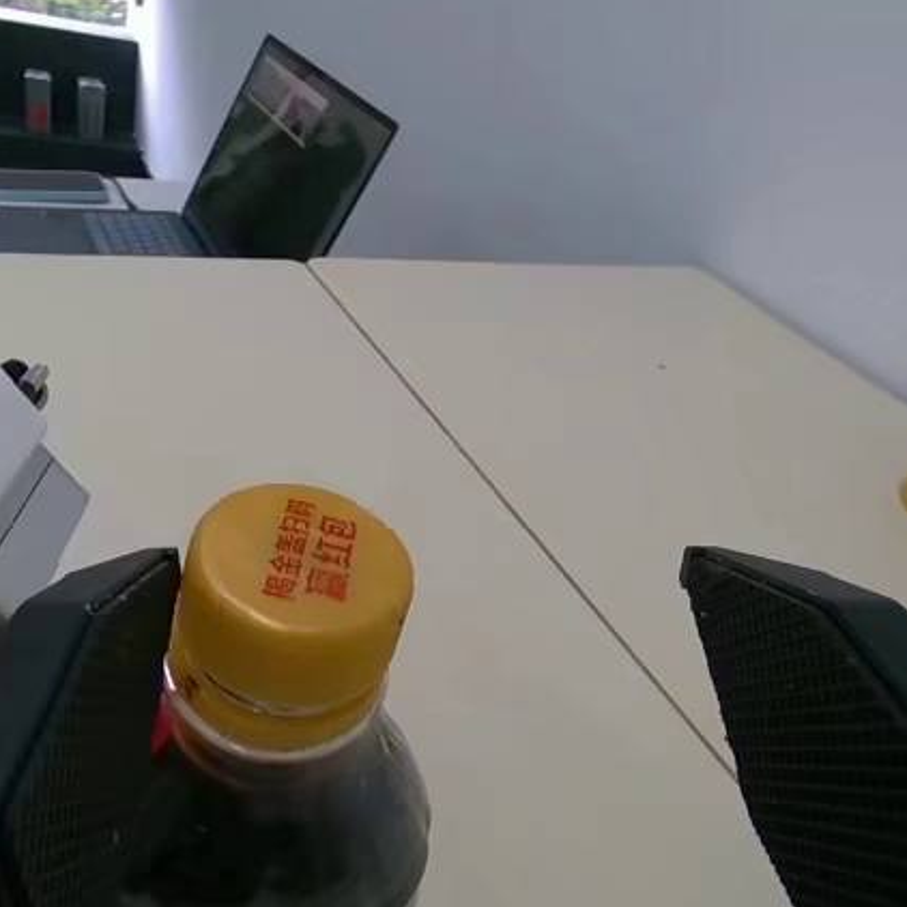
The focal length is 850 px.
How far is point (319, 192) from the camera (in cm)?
84.7
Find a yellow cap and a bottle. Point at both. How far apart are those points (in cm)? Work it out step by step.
Yellow cap: at (297, 585), depth ~ 9.8 cm
Bottle: at (278, 839), depth ~ 11.2 cm
Gap across the image ~ 3.5 cm
Depth gap = 11.2 - 9.8 = 1.4 cm
Distance = sqrt(gap across the image**2 + depth gap**2) = sqrt(3.5**2 + 1.4**2) = 3.8 cm
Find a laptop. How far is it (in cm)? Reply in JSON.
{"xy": [297, 151], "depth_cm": 88.2}
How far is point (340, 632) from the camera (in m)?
0.094
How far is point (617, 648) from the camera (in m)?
0.330
